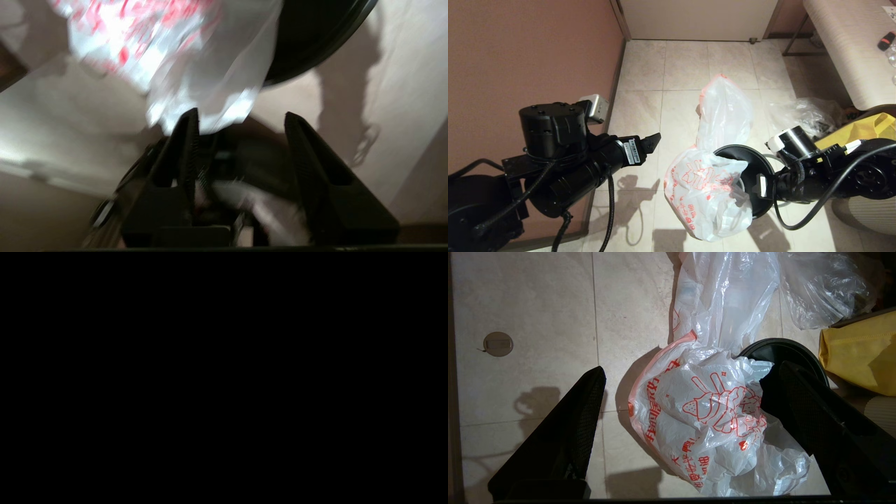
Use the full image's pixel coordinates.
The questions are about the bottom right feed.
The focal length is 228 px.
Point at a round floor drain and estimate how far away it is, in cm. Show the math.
Location: (498, 344)
Edges: (496, 356), (500, 331)
Apparent span = sqrt((500 - 496)^2 + (356 - 331)^2) = 25 px
Real span ≈ 5.9 cm
Depth = focal length * real span / apparent span = 228 * 5.9 / 25 = 53.8 cm
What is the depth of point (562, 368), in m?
0.569
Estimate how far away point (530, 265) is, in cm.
55.4
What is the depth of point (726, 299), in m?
0.617
